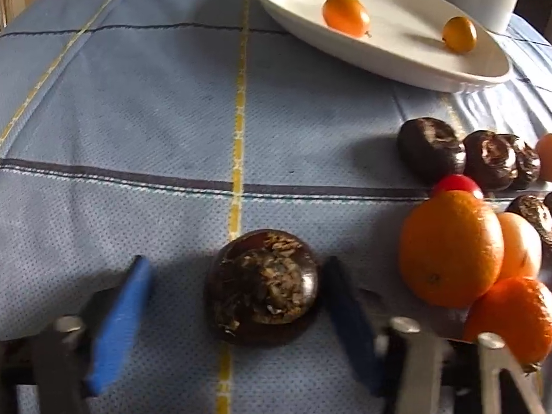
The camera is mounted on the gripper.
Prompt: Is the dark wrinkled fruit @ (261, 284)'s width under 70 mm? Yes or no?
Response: Yes.

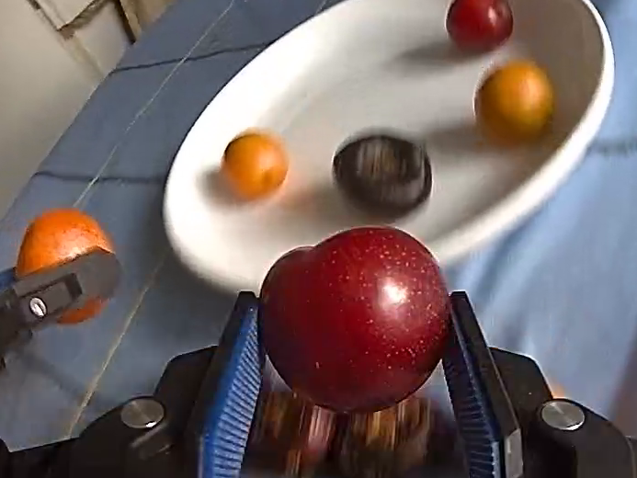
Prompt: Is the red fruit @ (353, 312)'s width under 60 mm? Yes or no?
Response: Yes.

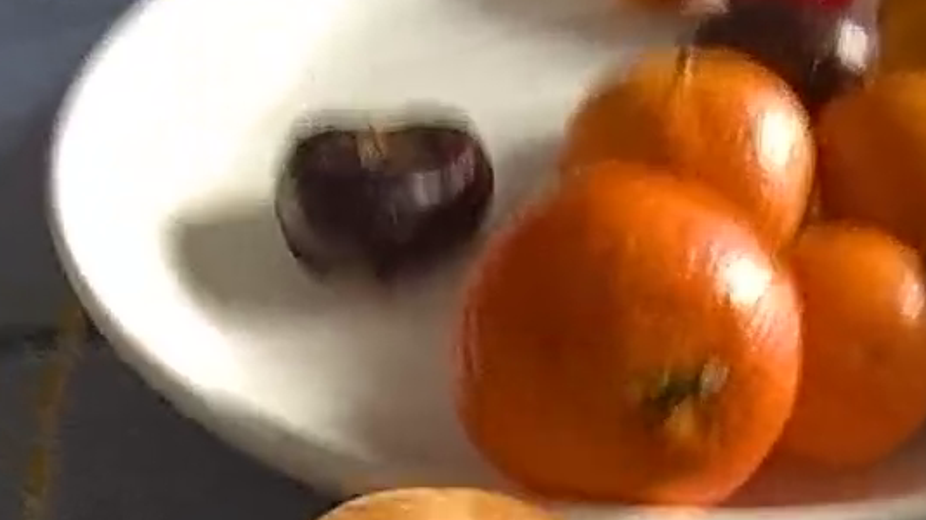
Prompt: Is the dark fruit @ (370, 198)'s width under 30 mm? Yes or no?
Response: No.

